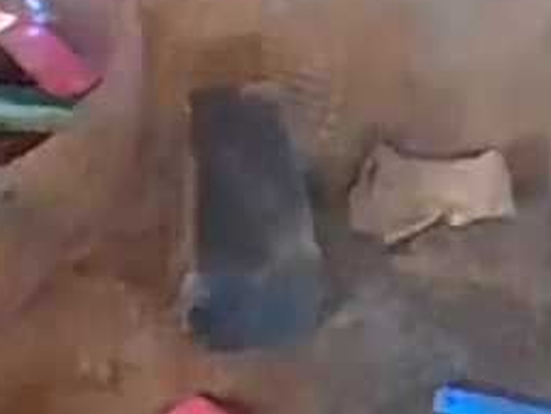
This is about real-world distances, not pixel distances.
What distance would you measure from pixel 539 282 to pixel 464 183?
2.37 inches

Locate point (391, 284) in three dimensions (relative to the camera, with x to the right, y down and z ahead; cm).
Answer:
(5.3, 3.6, 57.7)

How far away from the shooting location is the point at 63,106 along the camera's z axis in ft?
1.960

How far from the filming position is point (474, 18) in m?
0.710

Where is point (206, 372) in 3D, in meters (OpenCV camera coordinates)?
(-0.031, 0.074, 0.544)

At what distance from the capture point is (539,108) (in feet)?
2.160

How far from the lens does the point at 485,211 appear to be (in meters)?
0.602

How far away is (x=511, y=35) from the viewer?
0.702 metres

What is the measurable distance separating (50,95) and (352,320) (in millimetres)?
187

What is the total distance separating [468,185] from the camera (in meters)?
0.612

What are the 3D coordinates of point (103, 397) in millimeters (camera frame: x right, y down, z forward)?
(-76, 85, 533)

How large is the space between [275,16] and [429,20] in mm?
88

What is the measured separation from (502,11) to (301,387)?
279mm

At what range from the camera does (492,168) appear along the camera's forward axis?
62.2cm

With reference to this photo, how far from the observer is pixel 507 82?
2.197 ft

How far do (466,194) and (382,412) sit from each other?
12.6 centimetres

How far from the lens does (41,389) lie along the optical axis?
535mm
